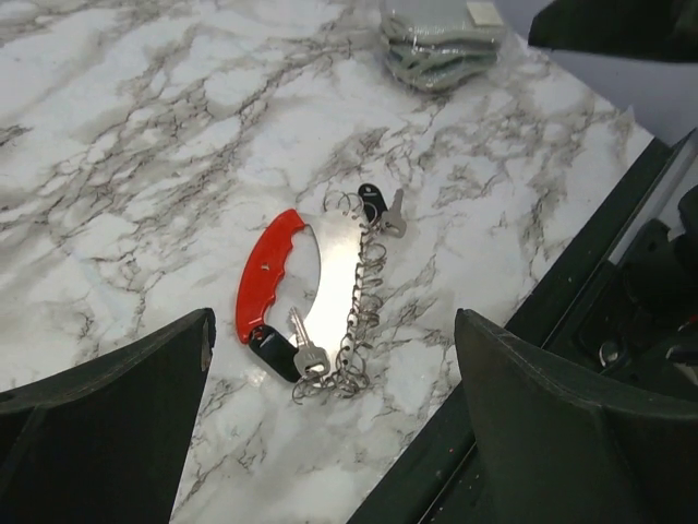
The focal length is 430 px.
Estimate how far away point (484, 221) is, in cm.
40.0
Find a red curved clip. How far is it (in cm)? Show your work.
Location: (267, 274)
Edge pixels: (244, 266), (281, 281)
Apparent size = sqrt((281 - 244)^2 + (281 - 266)^2) = 40 px
True size: about 2.9 cm
Distance from the camera = focal length * true size / apparent size = 430 * 2.9 / 40 = 31.2 cm
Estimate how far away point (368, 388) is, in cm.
30.0
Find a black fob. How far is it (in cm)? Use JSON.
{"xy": [292, 352], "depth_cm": 29.1}
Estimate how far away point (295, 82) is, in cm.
43.0
